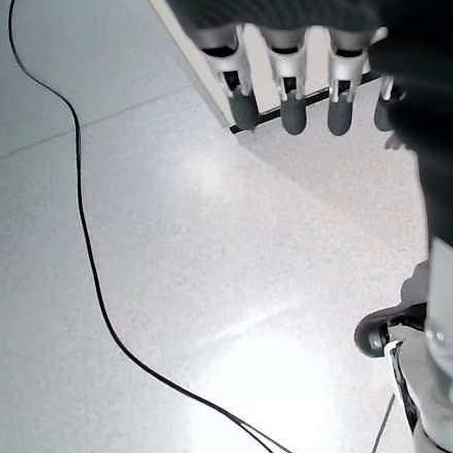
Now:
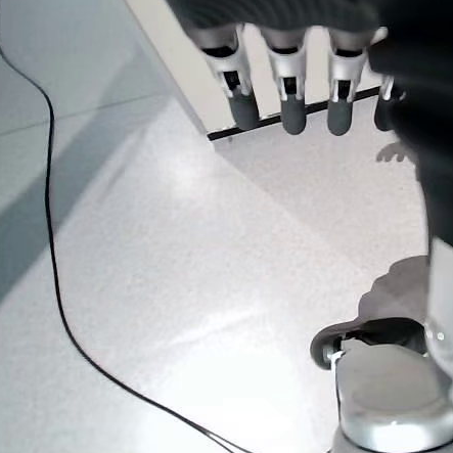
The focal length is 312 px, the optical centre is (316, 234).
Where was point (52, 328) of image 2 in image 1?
[97, 332]
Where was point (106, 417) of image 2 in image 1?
[158, 416]
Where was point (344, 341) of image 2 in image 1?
[390, 327]
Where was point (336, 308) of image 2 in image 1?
[377, 294]
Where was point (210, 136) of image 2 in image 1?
[232, 129]
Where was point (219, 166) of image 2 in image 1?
[244, 158]
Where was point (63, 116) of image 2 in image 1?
[88, 122]
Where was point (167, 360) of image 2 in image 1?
[211, 356]
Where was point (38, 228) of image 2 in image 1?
[74, 235]
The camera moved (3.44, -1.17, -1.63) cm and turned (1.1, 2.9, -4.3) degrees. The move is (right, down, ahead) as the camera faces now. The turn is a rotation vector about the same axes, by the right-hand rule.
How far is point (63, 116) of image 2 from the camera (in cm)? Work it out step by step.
Same point in image 1: (88, 122)
Lens distortion: too large to triangulate
Estimated depth ≈ 69.0 cm
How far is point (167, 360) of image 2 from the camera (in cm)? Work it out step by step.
Same point in image 1: (211, 356)
Lens distortion: small
Corrected for the turn = (211, 356) rotated by (-1.1, -2.9, 4.3) degrees = (183, 356)
Disparity in x = 183 − 167 = 16 px
Pixels from centre = 183 − 316 = -133 px
Depth = (focal length × move right − pixels from centre × move ahead) / disparity = (312 × 3.44 − (-133) × (-1.63)) / 16 = (1073.28 − 216.79) / 16 = 856.49 / 16 = 53.5 cm
